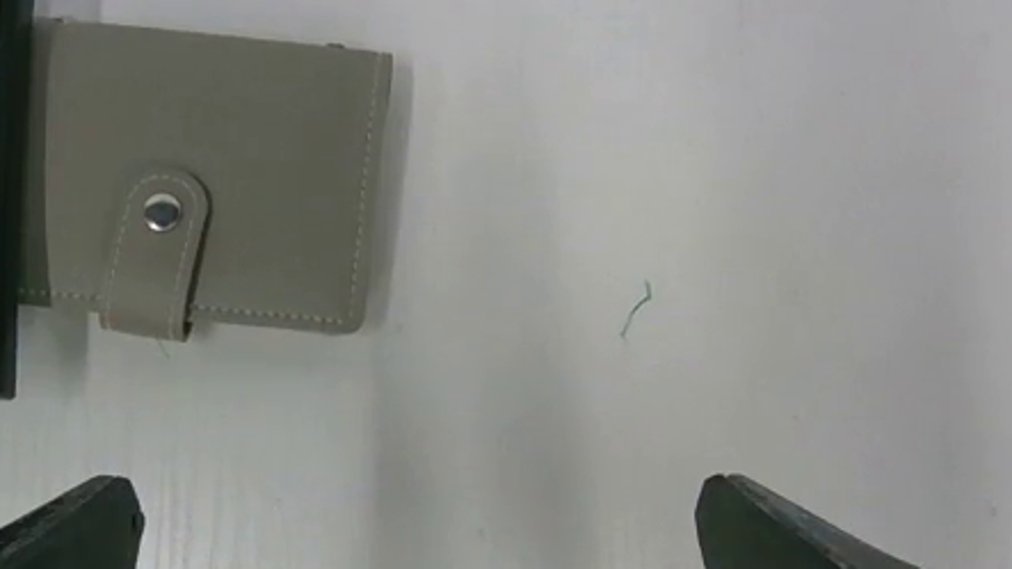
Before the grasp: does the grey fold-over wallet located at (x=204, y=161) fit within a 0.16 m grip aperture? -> yes
